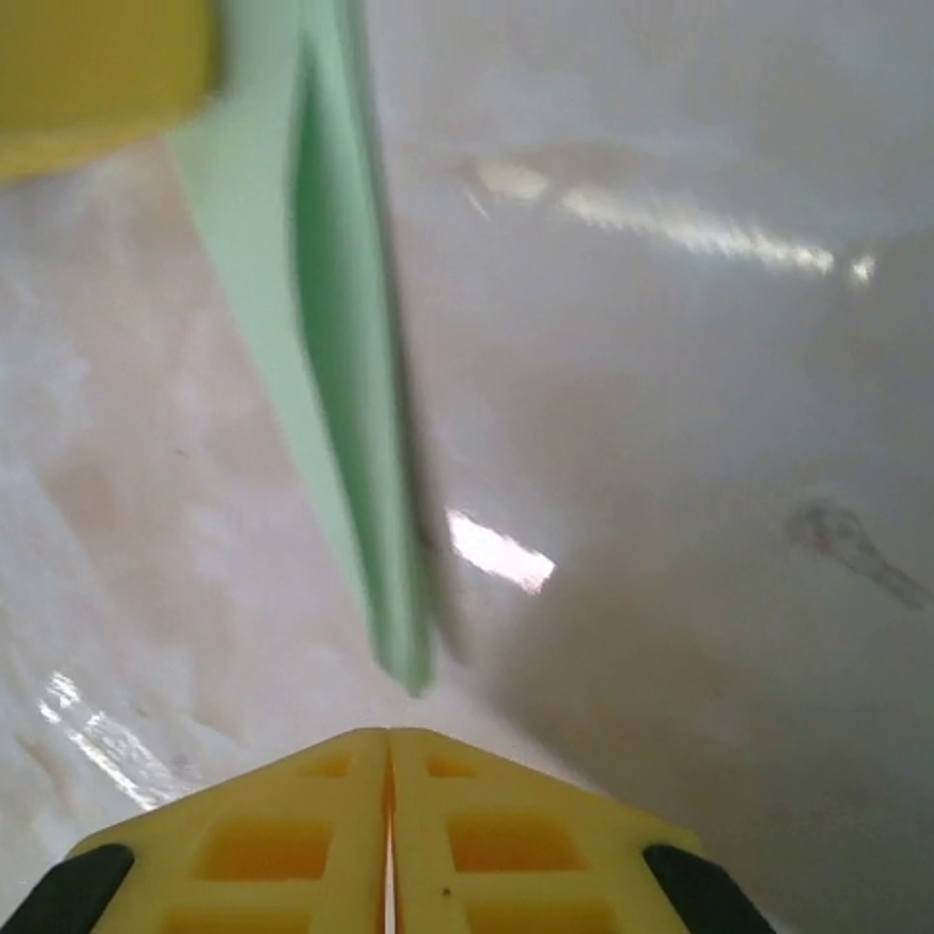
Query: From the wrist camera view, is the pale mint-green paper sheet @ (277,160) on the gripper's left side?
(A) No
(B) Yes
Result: (B)
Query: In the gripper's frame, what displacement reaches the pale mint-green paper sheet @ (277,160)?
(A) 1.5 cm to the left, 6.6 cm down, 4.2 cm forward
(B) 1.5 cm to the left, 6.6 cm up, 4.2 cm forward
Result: (B)
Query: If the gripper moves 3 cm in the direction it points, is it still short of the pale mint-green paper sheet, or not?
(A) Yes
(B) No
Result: (A)
